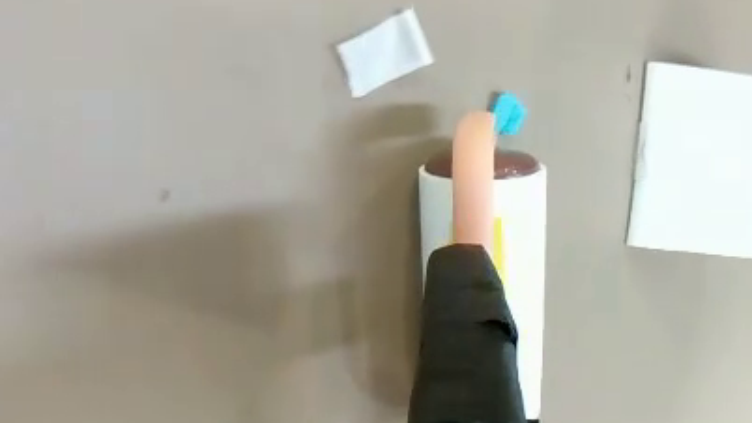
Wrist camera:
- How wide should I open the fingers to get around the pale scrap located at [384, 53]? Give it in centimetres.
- 2.1 cm
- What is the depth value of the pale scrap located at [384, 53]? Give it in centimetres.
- 22.8 cm
